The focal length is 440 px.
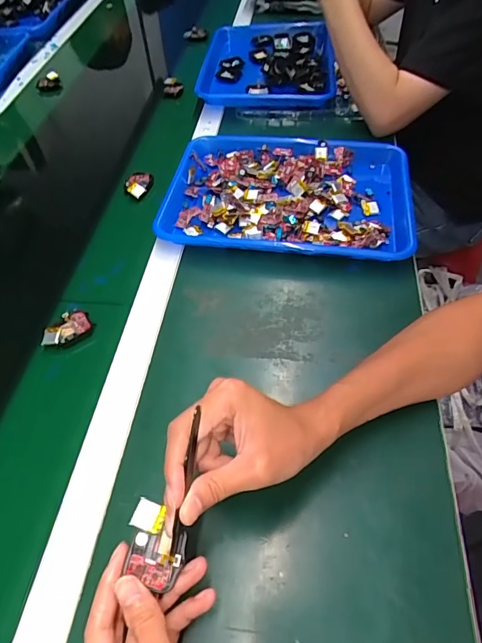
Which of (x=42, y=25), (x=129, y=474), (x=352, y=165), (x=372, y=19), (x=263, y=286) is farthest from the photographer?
(x=42, y=25)

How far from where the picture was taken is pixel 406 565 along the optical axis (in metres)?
0.34

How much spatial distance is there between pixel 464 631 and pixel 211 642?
18.3 cm

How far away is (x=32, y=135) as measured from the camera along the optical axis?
2373 mm

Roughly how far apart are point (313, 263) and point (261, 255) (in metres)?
0.07

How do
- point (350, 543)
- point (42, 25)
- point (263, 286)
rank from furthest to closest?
point (42, 25)
point (263, 286)
point (350, 543)

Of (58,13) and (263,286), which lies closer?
(263,286)

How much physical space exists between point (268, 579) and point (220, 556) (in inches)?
1.62

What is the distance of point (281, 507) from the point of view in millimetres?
377

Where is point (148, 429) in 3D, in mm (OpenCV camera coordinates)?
(-91, 106, 430)

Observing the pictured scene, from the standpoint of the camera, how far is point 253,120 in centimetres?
78.3

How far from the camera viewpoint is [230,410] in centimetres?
31.2

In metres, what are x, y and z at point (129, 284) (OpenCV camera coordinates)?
(-0.148, -0.049, 0.582)

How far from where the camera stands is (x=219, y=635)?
322 millimetres

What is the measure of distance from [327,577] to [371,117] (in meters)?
0.67

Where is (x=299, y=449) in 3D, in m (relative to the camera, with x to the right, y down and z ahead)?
(0.043, 0.095, 0.326)

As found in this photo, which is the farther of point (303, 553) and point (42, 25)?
point (42, 25)

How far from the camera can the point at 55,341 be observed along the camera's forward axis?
489 millimetres

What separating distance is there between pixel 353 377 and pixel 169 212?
364 millimetres

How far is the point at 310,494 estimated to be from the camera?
0.38m

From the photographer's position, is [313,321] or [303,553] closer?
[303,553]

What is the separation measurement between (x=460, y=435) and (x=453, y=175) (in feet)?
1.47

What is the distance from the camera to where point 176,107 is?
88.5 centimetres
